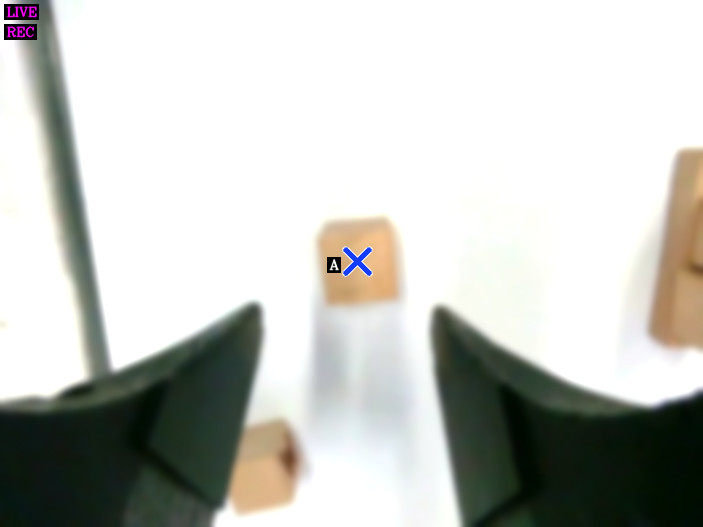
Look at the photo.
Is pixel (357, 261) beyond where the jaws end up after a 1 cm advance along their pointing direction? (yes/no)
yes
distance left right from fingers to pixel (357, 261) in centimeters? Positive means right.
+0.4
